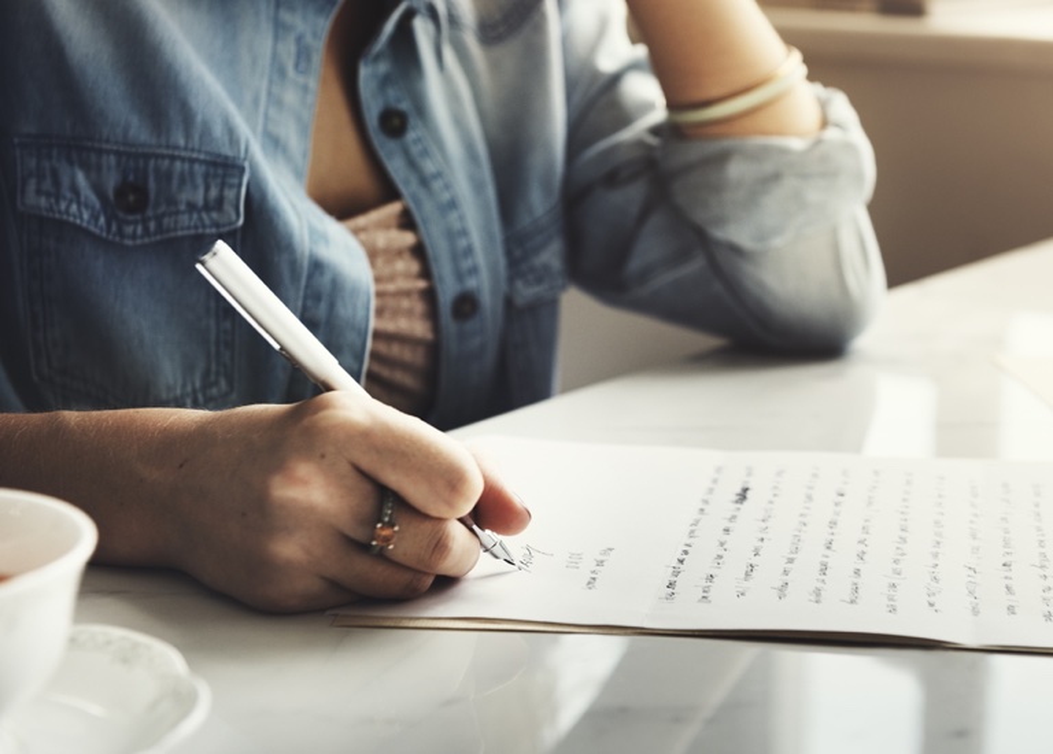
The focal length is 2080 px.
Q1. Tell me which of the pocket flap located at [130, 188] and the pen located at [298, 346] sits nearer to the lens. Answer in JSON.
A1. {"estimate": "pen"}

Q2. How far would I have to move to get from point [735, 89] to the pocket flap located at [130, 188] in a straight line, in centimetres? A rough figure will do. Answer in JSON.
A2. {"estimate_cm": 29}

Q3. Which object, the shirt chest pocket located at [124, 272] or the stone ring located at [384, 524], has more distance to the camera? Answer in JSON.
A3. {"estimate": "shirt chest pocket"}

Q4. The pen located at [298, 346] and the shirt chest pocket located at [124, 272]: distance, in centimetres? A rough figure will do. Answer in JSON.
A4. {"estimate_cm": 22}

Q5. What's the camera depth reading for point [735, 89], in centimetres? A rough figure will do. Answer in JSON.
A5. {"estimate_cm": 98}

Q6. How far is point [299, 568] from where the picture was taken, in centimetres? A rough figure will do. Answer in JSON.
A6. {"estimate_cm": 66}

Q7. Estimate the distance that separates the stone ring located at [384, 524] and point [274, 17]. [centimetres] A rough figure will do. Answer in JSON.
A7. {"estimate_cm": 33}

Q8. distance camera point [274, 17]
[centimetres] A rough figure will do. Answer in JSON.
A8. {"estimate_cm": 91}

